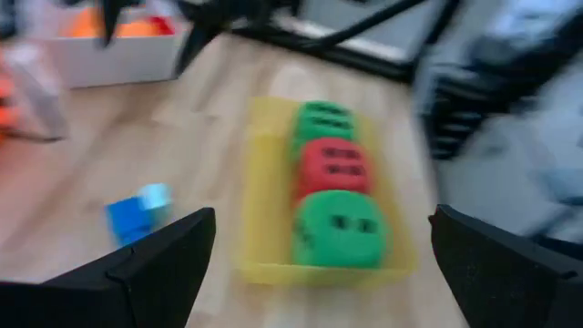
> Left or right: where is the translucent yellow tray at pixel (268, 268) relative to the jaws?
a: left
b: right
a
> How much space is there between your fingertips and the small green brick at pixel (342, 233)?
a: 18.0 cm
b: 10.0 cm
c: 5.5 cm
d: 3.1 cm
a
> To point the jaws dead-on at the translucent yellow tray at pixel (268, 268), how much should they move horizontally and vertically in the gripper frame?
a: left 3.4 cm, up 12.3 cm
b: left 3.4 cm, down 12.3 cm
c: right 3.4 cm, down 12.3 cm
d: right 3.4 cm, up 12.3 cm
b
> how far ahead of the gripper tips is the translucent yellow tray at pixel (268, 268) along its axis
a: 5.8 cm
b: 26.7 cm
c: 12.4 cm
c
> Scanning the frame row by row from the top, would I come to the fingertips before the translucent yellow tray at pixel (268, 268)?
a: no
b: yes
b
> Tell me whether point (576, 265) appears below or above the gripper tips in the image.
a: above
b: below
b
